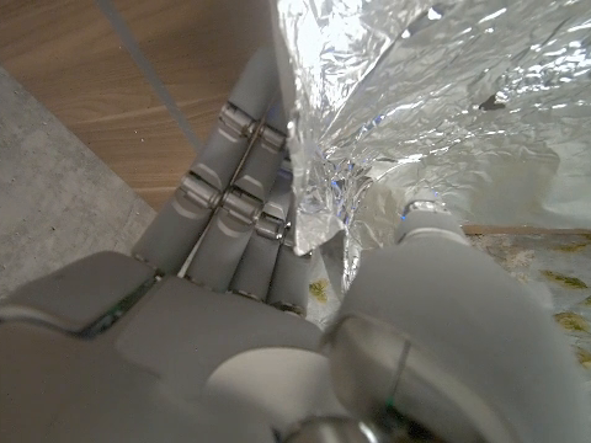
What's the distance from my viewpoint to the point at (105, 147)?

47.3 cm.

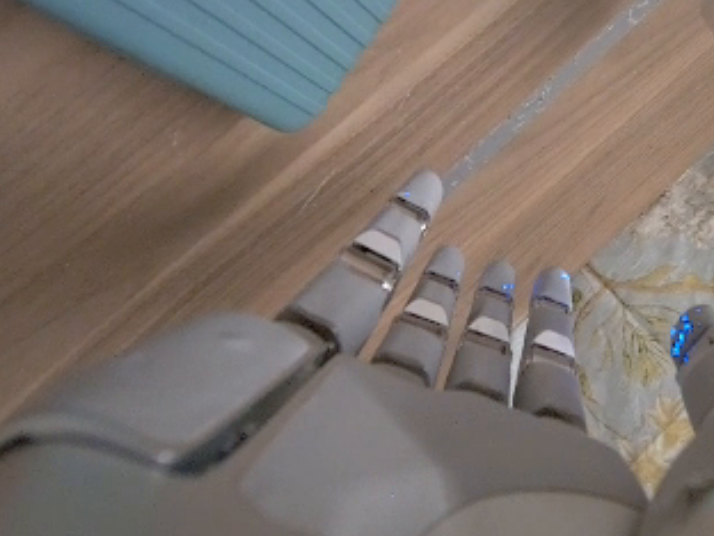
What's the distance from my viewpoint to the point at (42, 358)?

29.0 cm.

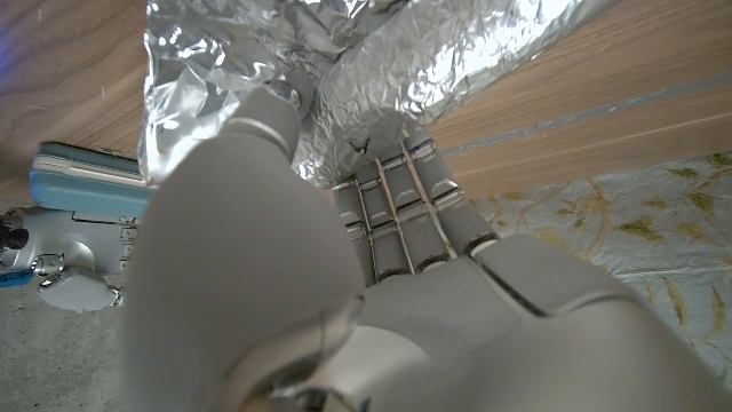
What's the distance from my viewpoint to the point at (533, 232)?

47.9 cm.

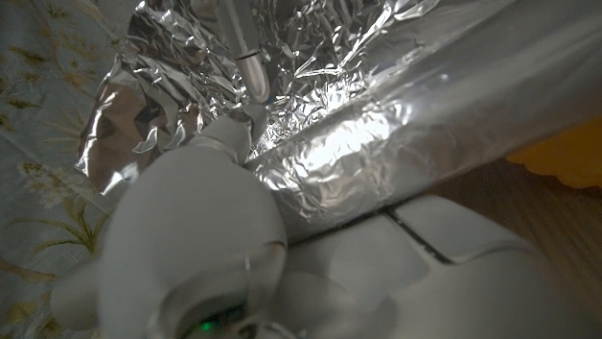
What's the distance from my viewpoint to the point at (550, 230)?

14.6 cm.

